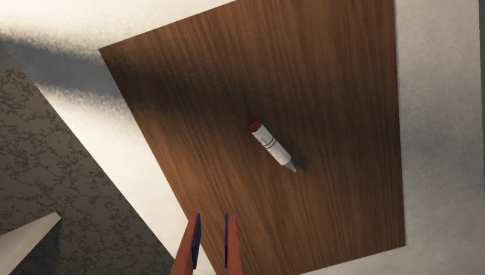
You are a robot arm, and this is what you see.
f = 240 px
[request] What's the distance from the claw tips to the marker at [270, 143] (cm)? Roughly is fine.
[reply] About 19 cm.
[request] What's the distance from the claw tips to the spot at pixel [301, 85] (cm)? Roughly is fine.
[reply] About 22 cm.
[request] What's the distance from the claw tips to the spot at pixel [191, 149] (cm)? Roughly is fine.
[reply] About 20 cm.
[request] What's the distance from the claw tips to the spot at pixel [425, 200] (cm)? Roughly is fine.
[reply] About 41 cm.
